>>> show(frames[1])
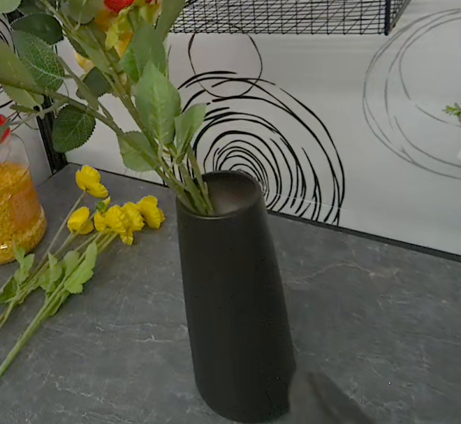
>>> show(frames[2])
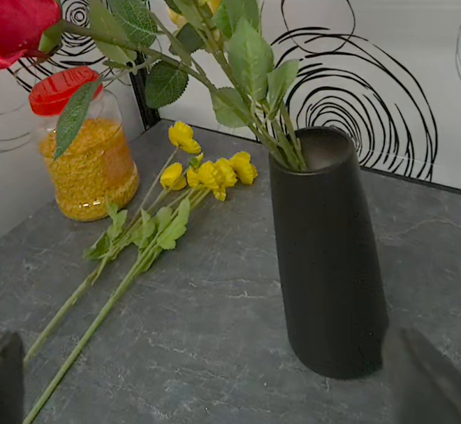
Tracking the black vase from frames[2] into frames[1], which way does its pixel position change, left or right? left
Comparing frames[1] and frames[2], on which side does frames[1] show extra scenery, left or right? right
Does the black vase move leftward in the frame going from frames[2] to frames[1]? yes
